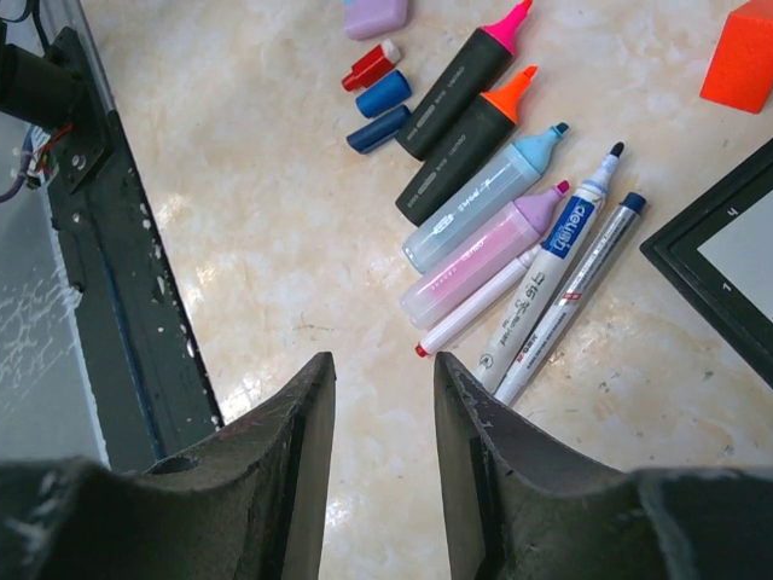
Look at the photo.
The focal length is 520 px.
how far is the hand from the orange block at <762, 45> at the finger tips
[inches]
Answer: 7.7in
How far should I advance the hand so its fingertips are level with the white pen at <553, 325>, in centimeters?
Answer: 6.1cm
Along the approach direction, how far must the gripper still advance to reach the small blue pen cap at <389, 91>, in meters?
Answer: 0.208m
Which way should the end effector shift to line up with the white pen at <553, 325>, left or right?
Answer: right
